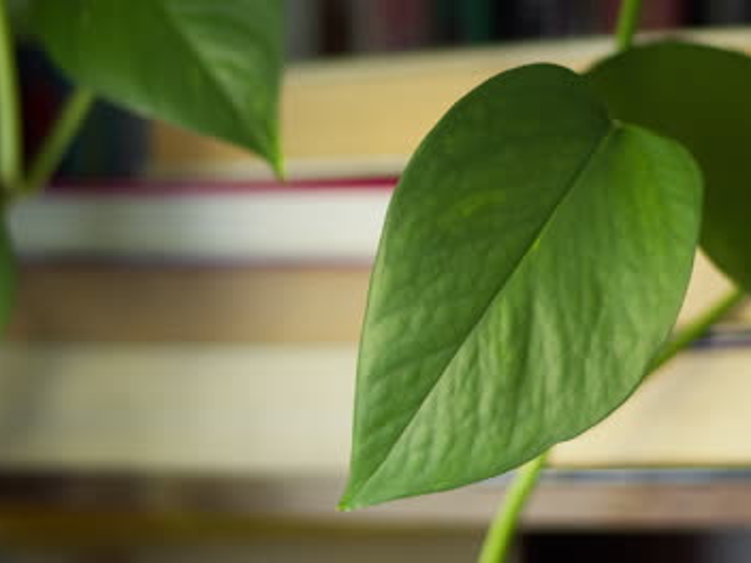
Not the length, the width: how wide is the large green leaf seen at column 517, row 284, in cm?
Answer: 5
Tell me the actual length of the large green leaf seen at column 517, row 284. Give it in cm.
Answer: 8
